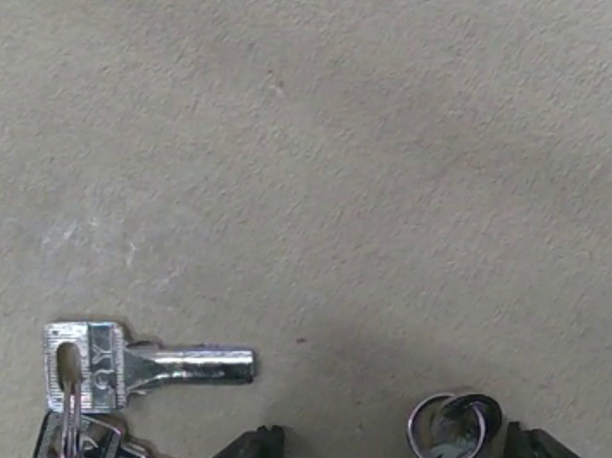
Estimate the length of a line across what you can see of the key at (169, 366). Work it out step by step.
Real size ≈ 4.2 cm
Edges: (45, 366), (256, 366)
Size in pixels = 256 - 45 = 211 px
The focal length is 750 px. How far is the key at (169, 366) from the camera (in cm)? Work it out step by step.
Distance from the camera = focal length × real size / size in pixels = 750 × 4.2 / 211 = 14.9 cm
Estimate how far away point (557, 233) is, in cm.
14.0
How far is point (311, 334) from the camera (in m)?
0.15
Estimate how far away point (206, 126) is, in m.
0.13
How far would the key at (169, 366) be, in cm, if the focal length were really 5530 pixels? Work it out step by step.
Distance from the camera = focal length × real size / size in pixels = 5530 × 4.2 / 211 = 110.1 cm
